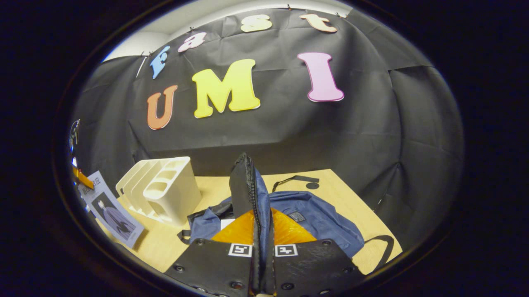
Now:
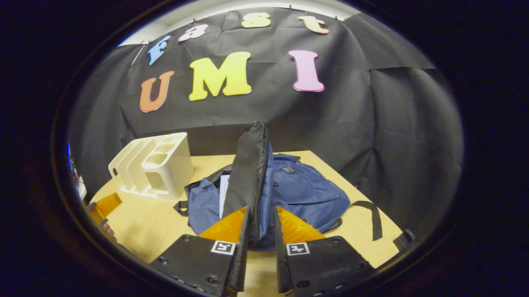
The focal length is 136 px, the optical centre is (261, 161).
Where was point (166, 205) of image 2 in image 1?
[171, 230]
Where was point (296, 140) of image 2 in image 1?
[315, 158]
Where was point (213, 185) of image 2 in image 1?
[217, 217]
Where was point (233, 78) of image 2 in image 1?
[239, 91]
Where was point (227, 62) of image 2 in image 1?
[230, 72]
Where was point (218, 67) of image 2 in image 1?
[221, 79]
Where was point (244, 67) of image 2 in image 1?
[249, 77]
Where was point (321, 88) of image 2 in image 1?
[341, 96]
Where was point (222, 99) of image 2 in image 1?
[229, 115]
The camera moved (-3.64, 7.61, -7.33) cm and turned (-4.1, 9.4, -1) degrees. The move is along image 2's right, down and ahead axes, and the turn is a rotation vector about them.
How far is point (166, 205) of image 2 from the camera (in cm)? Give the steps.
Same point in image 1: (171, 230)
Lens distortion: too large to triangulate
Estimated depth: about 34.2 cm
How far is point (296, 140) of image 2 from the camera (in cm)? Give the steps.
Same point in image 1: (315, 158)
Lens distortion: small
Corrected for the turn = (315, 158) rotated by (4.1, -9.4, 1) degrees = (291, 149)
Shift in y = 149 - 140 = 9 px, too small to triangulate
Estimated depth: about 73.0 cm
